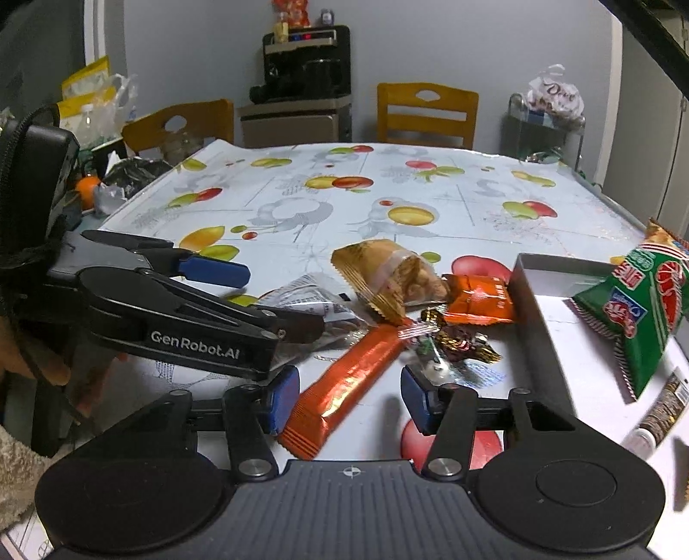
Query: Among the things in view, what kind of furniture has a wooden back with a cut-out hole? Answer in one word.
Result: Chairs
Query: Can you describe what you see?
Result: A black gripper is over a table with a fruit-patterned cloth, near several wrapped snacks and a white tray holding a green packet.
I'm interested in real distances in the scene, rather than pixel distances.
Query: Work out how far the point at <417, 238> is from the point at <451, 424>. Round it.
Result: Approximately 0.27 m
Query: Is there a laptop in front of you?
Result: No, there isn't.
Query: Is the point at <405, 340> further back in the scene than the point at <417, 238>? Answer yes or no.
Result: No
